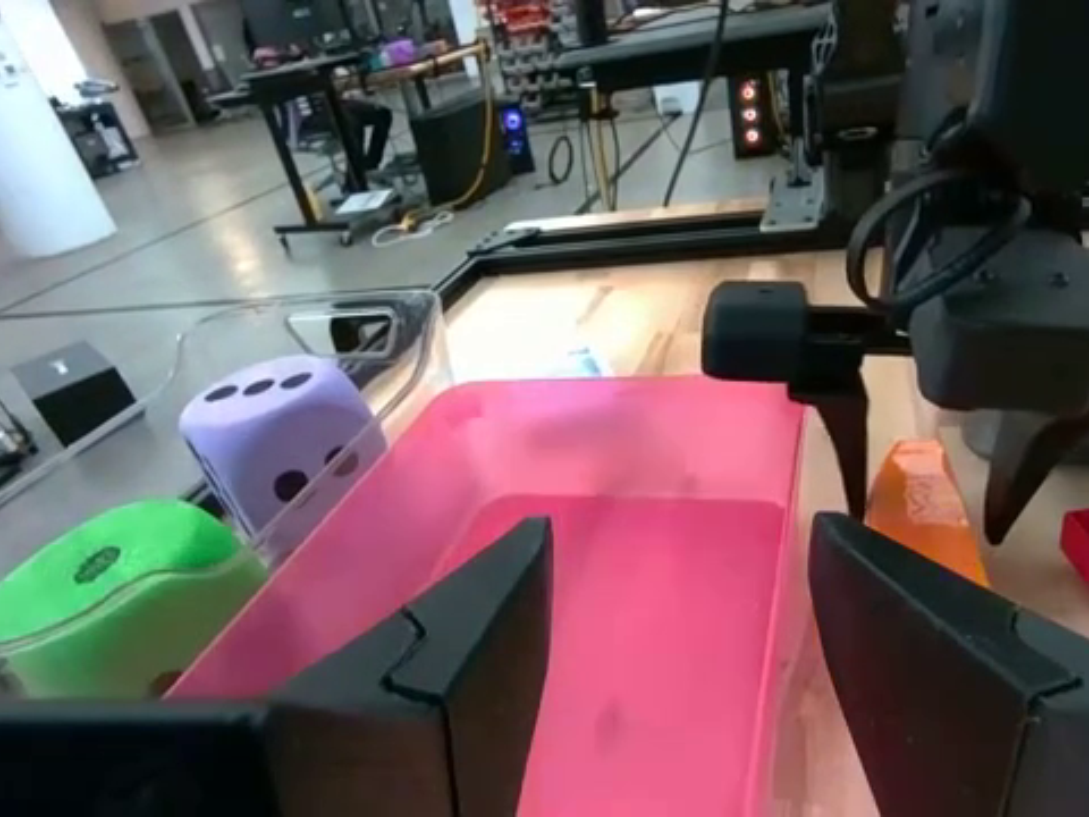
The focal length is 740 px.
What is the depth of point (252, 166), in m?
5.88
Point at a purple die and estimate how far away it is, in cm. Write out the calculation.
Location: (277, 418)
Edge pixels: (204, 473), (361, 395)
Apparent span = sqrt((361 - 204)^2 + (473 - 395)^2) = 175 px
Actual span: about 8.5 cm
Distance = focal length * actual span / apparent span = 740 * 8.5 / 175 = 35.9 cm
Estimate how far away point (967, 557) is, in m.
0.27
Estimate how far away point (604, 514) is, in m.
0.38
